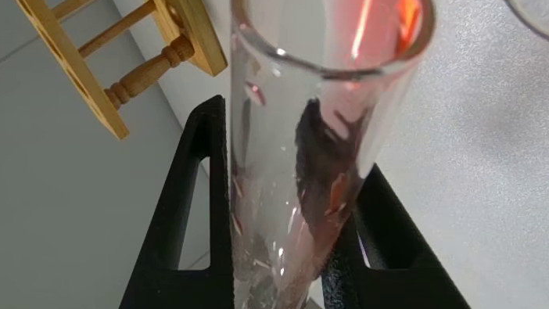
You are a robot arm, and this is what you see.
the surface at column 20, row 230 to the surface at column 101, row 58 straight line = 0.219 m
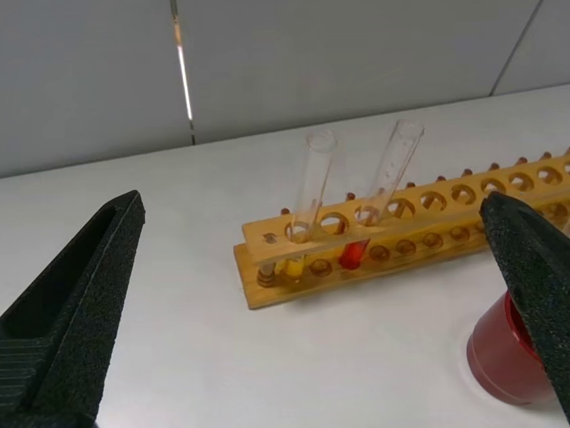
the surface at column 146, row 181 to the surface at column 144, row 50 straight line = 0.137 m
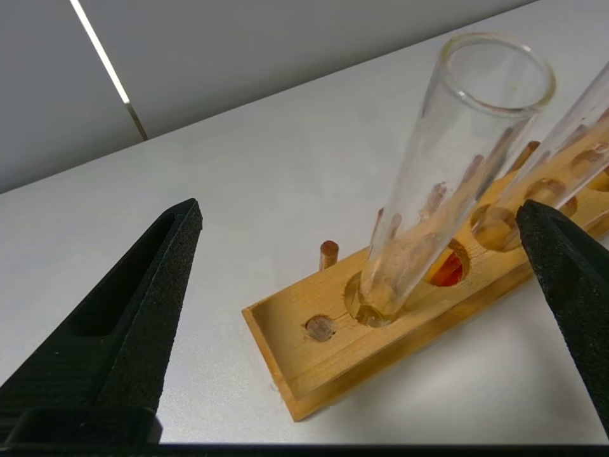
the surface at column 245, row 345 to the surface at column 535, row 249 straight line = 0.162 m
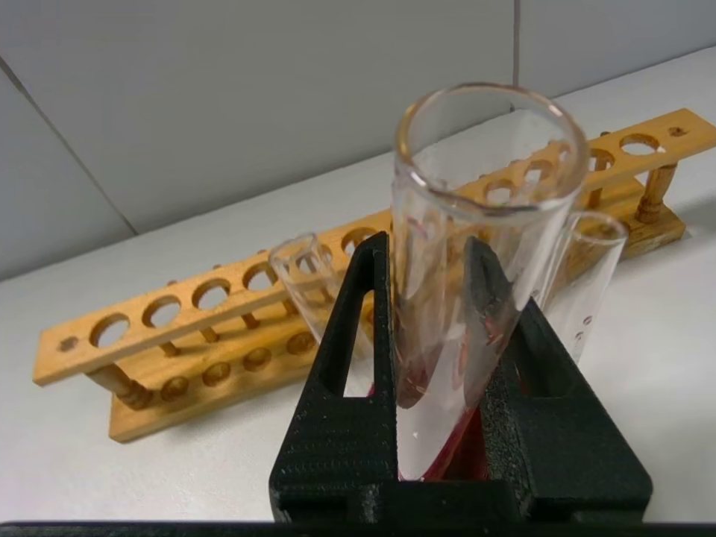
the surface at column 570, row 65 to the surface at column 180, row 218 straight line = 0.418 m
